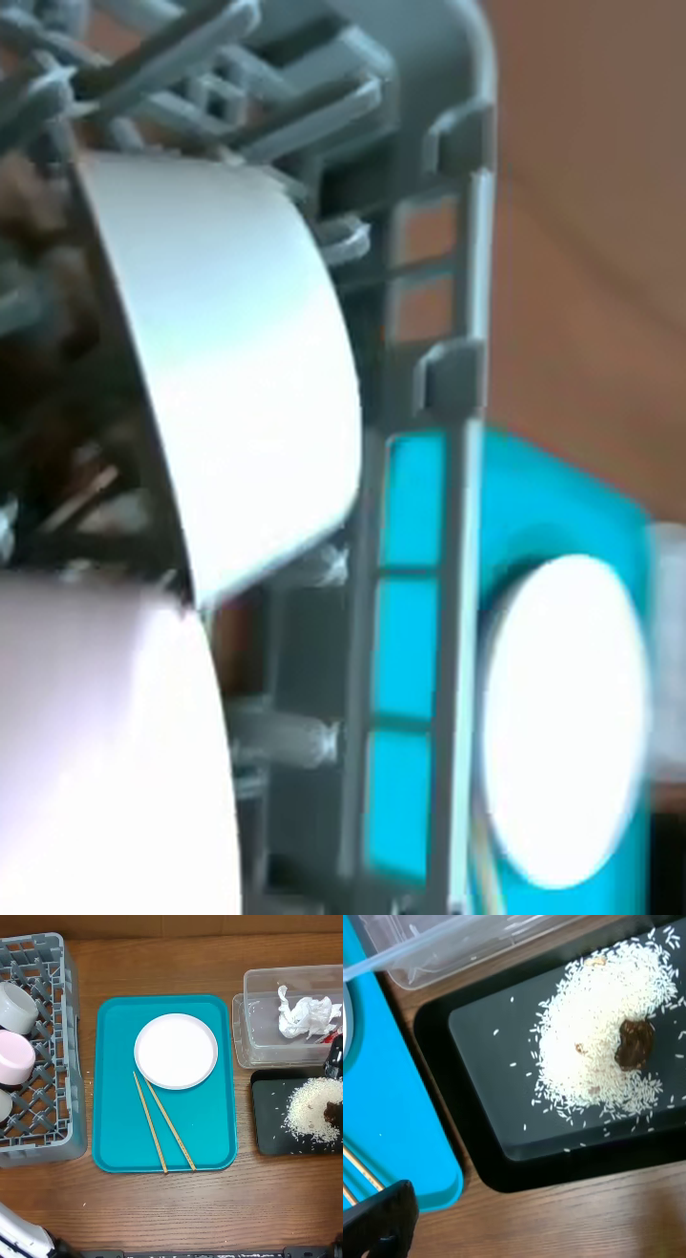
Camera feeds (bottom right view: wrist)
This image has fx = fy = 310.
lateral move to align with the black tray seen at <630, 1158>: 72 millimeters to the right
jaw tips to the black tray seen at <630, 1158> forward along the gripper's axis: 160 millimeters
